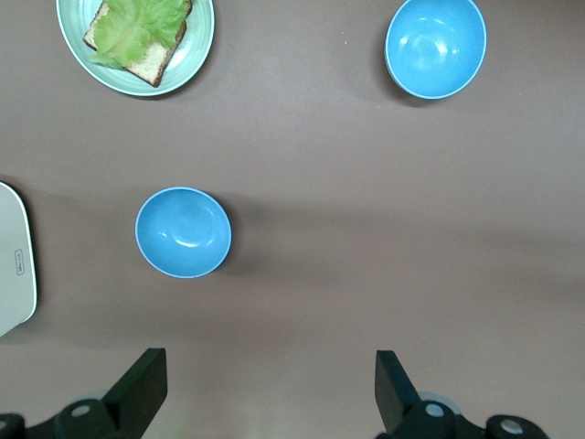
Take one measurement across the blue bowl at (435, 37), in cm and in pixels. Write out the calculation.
Physical span ≈ 13.2 cm
Edge pixels: (385, 49), (485, 49)
Span in the image = 485 − 385 = 100 px
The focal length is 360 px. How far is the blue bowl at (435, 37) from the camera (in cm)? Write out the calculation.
Distance = focal length × physical span / span in the image = 360 × 13.2 / 100 = 47.5 cm
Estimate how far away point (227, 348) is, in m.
0.61
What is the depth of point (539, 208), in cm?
57.4
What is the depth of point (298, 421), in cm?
65.1
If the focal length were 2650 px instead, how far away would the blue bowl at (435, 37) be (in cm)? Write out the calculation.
Distance = focal length × physical span / span in the image = 2650 × 13.2 / 100 = 349.8 cm
